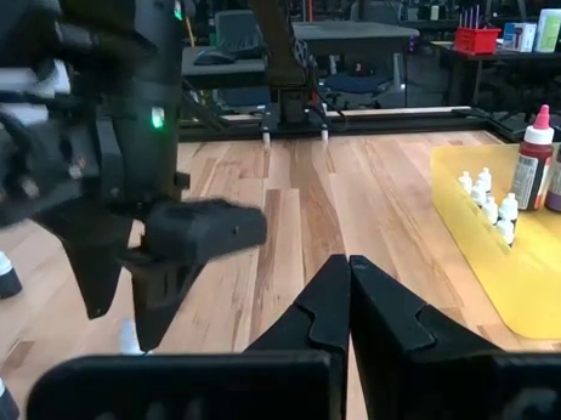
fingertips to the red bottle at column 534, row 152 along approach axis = 0.334 m.
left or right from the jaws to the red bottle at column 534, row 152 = Right.
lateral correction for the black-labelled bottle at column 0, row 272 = Left.
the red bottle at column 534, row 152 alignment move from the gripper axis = 0.235 m right, 0.047 m down.
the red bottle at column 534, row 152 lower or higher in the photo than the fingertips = Higher.
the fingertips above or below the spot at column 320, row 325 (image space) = Above.
